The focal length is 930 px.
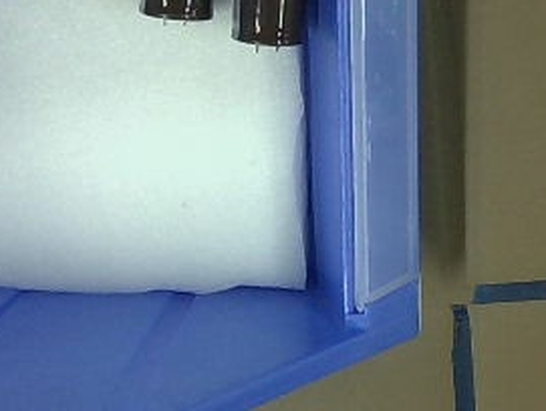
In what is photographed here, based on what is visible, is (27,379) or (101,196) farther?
(101,196)

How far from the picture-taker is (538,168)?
16.98 inches

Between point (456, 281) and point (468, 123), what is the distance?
0.080 m

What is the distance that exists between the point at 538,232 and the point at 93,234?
20.9cm

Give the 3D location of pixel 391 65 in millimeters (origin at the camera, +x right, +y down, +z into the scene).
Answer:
(45, -53, 348)

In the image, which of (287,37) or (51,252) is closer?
(287,37)

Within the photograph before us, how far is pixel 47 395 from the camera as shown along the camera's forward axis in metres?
0.366

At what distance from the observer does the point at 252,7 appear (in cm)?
36.9

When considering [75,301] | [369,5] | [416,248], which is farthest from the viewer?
[75,301]

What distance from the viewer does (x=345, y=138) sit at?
349 millimetres

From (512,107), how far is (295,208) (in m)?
0.112

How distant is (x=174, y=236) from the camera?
0.437m

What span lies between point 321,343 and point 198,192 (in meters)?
0.092

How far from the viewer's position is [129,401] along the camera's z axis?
1.173 ft

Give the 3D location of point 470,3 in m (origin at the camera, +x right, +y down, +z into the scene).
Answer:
(0.089, -0.092, 0.411)

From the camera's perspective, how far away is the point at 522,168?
432mm

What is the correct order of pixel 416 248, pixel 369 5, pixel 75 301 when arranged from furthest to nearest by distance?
pixel 75 301, pixel 416 248, pixel 369 5

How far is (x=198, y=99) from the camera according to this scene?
0.411m

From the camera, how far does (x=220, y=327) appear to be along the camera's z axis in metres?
0.411

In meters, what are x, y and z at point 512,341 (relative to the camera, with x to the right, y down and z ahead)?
(0.119, 0.068, 0.462)

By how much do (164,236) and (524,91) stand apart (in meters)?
0.180

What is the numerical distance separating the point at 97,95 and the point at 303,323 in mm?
134

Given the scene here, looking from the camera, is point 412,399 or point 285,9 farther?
point 412,399
